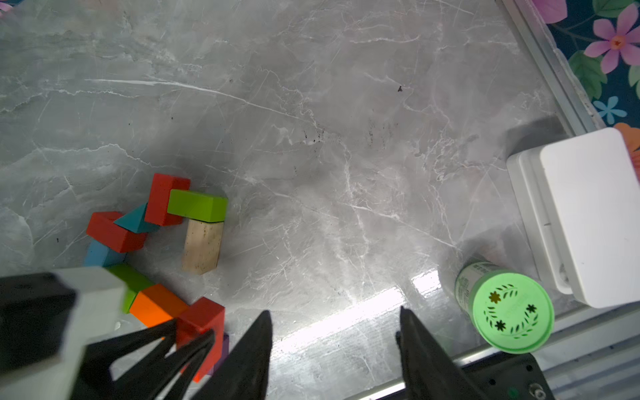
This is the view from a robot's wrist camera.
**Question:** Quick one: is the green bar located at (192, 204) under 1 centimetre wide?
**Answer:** no

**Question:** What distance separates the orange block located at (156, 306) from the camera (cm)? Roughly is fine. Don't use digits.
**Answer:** twenty-eight centimetres

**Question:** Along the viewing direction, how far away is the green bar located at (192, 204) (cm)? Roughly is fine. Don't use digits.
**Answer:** twenty-eight centimetres

